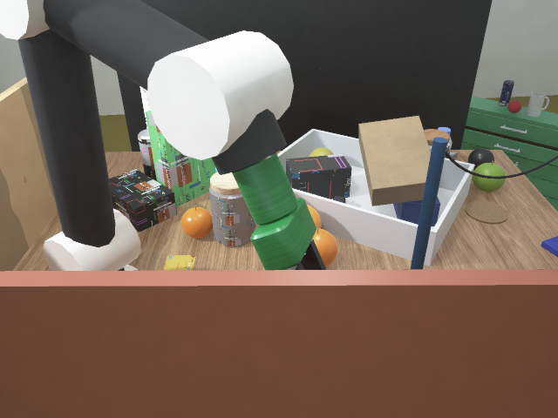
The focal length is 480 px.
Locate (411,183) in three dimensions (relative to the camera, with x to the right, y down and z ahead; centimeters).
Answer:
(24.9, -4.8, 89.9)

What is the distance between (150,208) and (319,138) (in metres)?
0.475

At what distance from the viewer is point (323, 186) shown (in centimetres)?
104.2

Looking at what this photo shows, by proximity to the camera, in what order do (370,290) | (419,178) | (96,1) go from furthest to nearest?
(419,178) → (96,1) → (370,290)

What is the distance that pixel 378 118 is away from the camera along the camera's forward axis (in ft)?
5.086

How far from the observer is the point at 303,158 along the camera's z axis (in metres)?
1.066

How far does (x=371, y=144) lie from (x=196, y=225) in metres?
0.385

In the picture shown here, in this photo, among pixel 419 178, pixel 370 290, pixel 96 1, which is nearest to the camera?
pixel 370 290

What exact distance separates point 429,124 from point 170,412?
1.321 m

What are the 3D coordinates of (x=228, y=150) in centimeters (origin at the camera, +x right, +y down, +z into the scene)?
(-4.6, -5.4, 44.1)

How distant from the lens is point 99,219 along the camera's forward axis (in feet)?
2.212

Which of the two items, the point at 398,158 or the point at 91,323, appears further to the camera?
the point at 398,158

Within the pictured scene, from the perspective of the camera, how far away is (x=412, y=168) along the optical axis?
0.918m

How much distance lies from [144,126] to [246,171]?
1.210 m

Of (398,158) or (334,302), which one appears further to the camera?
(398,158)

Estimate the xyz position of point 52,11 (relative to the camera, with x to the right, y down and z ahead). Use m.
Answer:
(-0.226, -0.197, 0.477)

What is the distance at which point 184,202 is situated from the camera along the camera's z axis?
1.057 metres

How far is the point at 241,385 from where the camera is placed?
46.5 cm

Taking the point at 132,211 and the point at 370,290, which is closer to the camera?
the point at 370,290

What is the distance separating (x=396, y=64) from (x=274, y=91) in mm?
1120

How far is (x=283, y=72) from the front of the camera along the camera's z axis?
460 mm

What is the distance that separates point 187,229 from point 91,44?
490 mm

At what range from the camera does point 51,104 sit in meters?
0.561
